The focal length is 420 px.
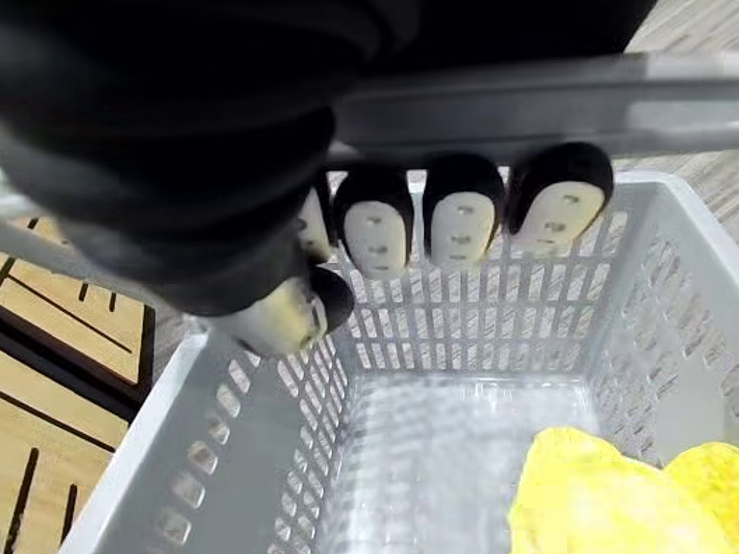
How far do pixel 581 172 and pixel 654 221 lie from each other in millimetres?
204

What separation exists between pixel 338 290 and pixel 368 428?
281 millimetres

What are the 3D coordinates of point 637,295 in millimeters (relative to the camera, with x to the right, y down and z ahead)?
(166, 12, 258)

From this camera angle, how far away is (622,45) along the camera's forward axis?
0.229 feet

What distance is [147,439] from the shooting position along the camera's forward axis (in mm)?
168

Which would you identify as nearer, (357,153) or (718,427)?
(357,153)

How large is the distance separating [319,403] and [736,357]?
10.11 inches

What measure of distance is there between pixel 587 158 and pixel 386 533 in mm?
317

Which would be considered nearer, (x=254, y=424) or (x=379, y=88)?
(x=379, y=88)

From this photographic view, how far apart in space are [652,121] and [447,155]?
3.6 centimetres

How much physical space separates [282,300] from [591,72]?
6.7 centimetres

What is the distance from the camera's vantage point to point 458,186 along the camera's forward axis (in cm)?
8.0

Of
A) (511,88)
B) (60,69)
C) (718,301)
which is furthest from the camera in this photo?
(718,301)

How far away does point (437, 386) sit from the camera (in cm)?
37.7

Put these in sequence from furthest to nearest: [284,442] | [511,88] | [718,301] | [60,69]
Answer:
[284,442], [718,301], [511,88], [60,69]

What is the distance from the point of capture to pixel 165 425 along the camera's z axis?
177 mm

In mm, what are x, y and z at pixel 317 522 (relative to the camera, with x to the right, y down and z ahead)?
(-39, 183, 314)

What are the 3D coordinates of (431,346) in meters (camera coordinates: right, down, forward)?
(0.053, 0.059, 0.361)

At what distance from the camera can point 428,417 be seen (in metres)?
0.360

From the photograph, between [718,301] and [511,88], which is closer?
[511,88]

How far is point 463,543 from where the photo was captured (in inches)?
11.75

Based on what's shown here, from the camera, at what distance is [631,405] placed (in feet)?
0.886

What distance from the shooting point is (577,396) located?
343mm
